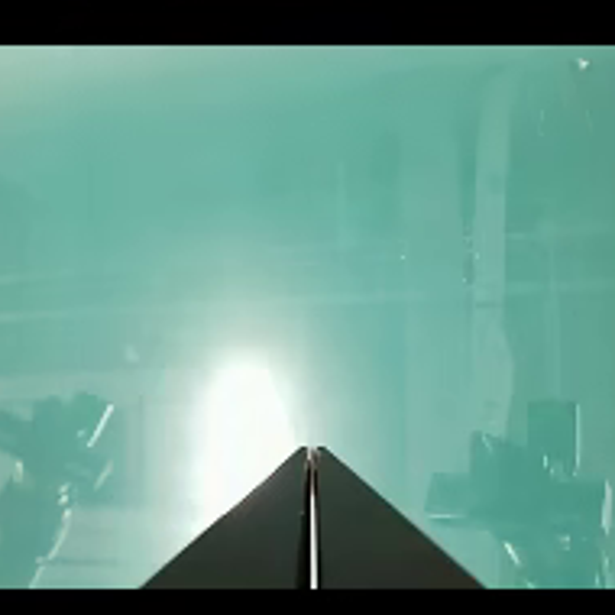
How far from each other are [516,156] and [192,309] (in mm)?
167

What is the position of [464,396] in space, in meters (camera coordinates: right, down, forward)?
(0.069, 0.039, 0.328)

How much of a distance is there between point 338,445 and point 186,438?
77mm

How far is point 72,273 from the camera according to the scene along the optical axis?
0.39 metres

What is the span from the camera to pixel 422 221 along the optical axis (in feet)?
1.13

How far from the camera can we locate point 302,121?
0.37 m

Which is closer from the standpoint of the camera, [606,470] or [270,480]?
[270,480]

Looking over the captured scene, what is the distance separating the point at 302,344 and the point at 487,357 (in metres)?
0.08

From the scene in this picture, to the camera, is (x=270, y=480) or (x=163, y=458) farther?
(x=163, y=458)

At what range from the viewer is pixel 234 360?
360 mm

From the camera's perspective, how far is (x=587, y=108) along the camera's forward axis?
334 millimetres

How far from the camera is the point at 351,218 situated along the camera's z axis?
355 millimetres

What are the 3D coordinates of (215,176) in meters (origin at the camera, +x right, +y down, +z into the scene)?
(-0.047, -0.066, 0.377)

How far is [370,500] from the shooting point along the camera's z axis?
0.437 feet

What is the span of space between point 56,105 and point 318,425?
0.748ft

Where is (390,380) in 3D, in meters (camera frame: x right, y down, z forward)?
(0.037, 0.033, 0.337)

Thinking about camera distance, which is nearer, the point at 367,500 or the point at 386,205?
the point at 367,500

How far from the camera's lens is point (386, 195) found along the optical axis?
0.35 meters

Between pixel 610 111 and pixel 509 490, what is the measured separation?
0.17m

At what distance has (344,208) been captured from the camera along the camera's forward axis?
35.6 cm

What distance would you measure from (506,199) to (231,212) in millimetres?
131
